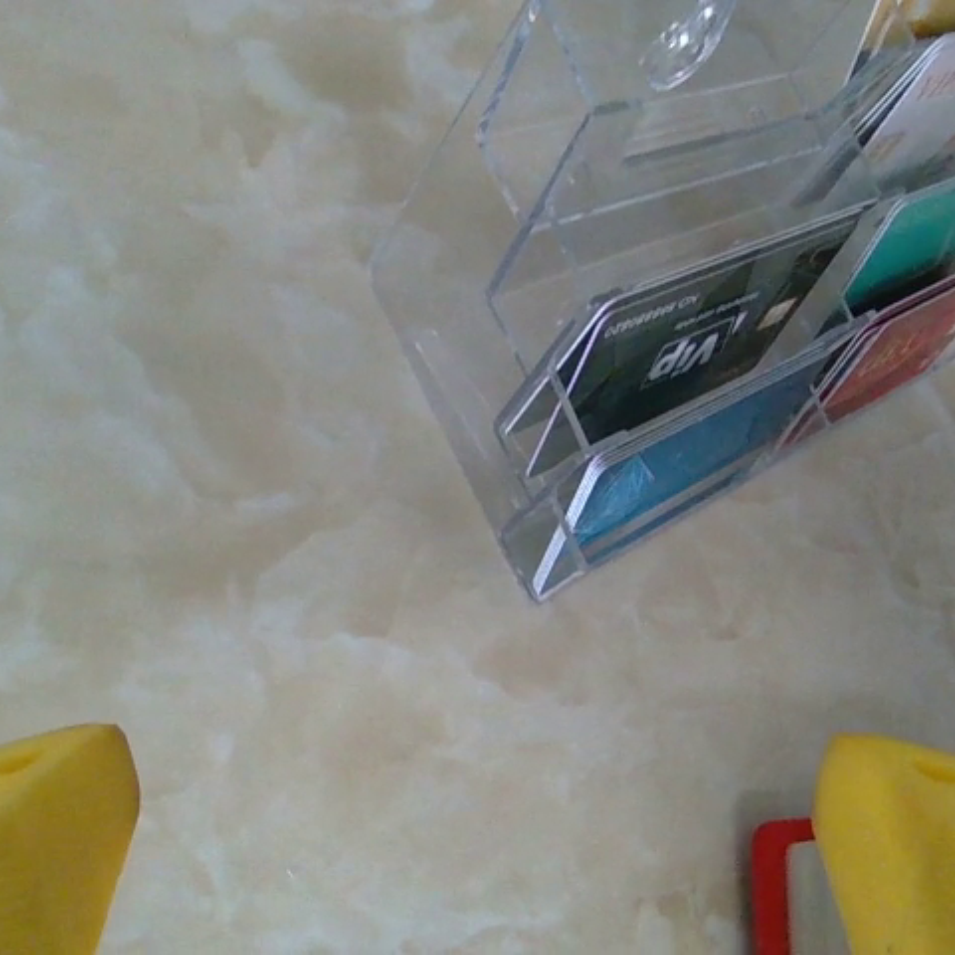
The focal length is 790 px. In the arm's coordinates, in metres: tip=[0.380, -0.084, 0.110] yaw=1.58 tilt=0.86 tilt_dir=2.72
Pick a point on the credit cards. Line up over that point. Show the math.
Credit cards: pixel (683, 369)
Spot straight below the gripper: (287, 748)
Gap right in the image ~ 0.076 m
Gap up in the image ~ 0.087 m
Image right, in the arm's axes = (cos(yaw), sin(yaw)) = (cos(1.58), sin(1.58)) = (-0.009, 1.000)
Image up, in the arm's axes = (-sin(yaw), cos(yaw)) = (-1.000, -0.009)
Move = gap right * image right + gap up * image up = 0.076 * (-0.009, 1.000) + 0.087 * (-1.000, -0.009) = (-0.088, 0.075) m
Target = tip + move = (0.380, -0.084) + (-0.088, 0.075) = (0.292, -0.009) m
Distance to move = sqrt((-0.088)**2 + 0.075**2) = 0.116 m
Lined up before moving (within 0.02 m)? 0.116 >= 0.02, so no
